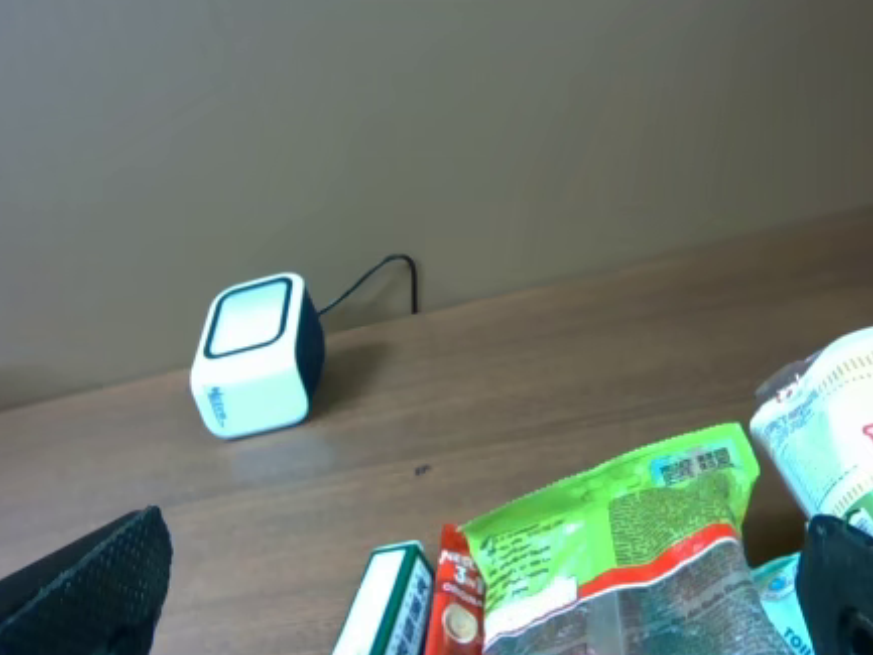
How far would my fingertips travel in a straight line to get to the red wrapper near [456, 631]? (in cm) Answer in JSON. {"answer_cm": 22.2}
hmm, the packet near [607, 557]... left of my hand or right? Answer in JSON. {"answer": "right"}
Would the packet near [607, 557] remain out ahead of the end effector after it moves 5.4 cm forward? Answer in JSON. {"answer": true}
